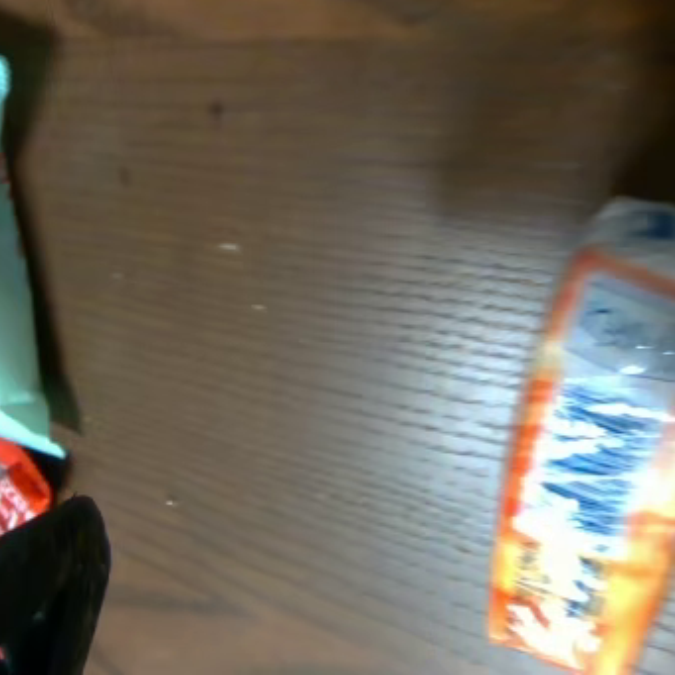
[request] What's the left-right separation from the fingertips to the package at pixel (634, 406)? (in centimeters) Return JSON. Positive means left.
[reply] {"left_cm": -2.9}
